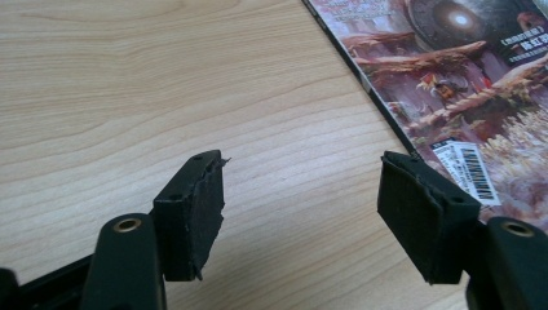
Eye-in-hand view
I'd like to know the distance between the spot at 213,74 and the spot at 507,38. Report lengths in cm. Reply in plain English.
I get 25.3 cm.
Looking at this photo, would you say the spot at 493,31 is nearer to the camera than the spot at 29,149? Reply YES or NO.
NO
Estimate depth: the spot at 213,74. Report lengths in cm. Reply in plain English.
17.4 cm.
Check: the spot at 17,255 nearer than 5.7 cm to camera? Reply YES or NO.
NO
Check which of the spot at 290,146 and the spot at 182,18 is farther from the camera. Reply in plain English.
Looks like the spot at 182,18.
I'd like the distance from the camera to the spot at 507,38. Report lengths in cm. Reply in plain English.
Looks like 24.0 cm.
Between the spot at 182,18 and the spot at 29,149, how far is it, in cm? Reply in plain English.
My estimate is 12.4 cm.
